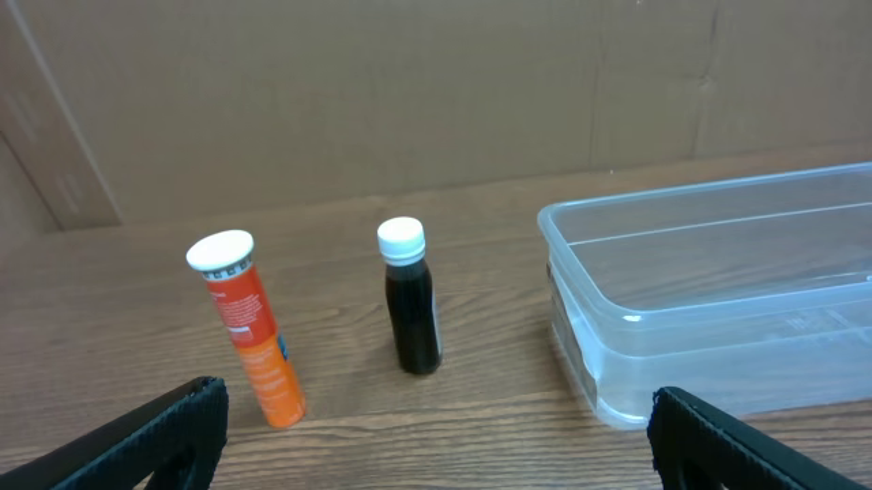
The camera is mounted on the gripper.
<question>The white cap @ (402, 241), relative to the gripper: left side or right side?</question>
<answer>left</answer>
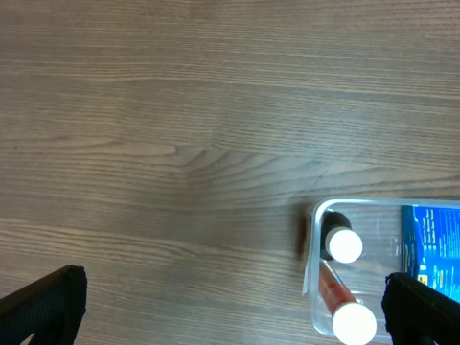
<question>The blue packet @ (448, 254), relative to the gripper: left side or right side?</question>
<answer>right</answer>
